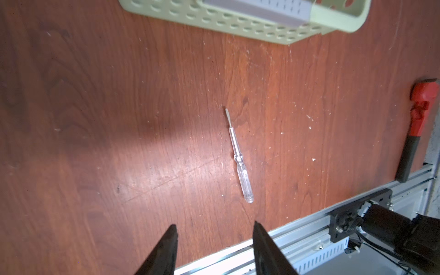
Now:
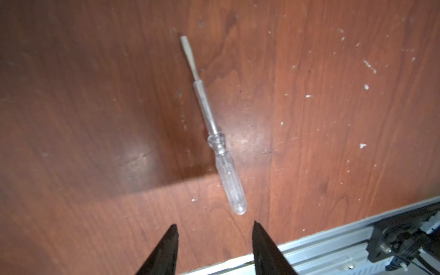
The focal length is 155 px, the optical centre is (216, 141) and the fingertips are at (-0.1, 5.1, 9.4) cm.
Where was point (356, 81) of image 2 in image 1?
[305, 125]
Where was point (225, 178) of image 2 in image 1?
[242, 179]
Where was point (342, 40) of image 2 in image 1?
[295, 106]
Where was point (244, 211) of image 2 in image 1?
[252, 201]
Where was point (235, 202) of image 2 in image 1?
[247, 195]
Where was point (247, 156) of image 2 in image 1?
[252, 166]
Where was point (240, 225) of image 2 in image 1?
[248, 214]
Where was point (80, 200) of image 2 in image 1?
[161, 195]
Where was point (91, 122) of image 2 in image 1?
[177, 149]
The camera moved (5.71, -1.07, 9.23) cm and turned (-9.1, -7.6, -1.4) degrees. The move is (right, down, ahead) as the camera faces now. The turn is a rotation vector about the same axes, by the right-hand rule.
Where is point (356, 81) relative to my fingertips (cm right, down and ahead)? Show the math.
Same point in image 1: (305, 125)
Lens distortion: small
Corrected for the turn = (305, 125) rotated by (9.1, 7.6, 1.4) degrees = (339, 99)
Parallax in y = 99 - 81 = 18 px
Pixels from centre = 99 - 141 = -42 px
Depth = (focal length * move down - pixels from centre * move ahead) / parallax = (155 * (-1.07) - (-42) * 9.23) / 18 = (-165.85 - (-387.66)) / 18 = 221.81 / 18 = 12.3 cm
Right of the camera ≈ 11.2 cm
Down from the camera ≈ -4.4 cm
Offset = (right, down, depth) - fingertips = (11.2, -4.4, 12.3) - (-0.1, 5.1, 9.4) = (11.3, -9.5, 2.9) cm
Would the fingertips close on that exact spot? no
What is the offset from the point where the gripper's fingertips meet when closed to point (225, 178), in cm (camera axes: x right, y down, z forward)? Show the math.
Same point in image 1: (242, 179)
Lens distortion: small
Corrected for the turn = (242, 179) rotated by (9.1, 7.6, 1.4) degrees = (262, 155)
Parallax in x = 262 - 225 = 37 px
Pixels from centre = 262 - 216 = 46 px
Depth = (focal length * move right - pixels from centre * move ahead) / parallax = (155 * 5.71 - 46 * 9.23) / 37 = (885.05 - 424.58) / 37 = 460.47 / 37 = 12.4 cm
Right of the camera ≈ 0.7 cm
Down from the camera ≈ 2.8 cm
Offset = (right, down, depth) - fingertips = (0.7, 2.8, 12.4) - (-0.1, 5.1, 9.4) = (0.8, -2.3, 3.0) cm
Would the fingertips close on that exact spot? no
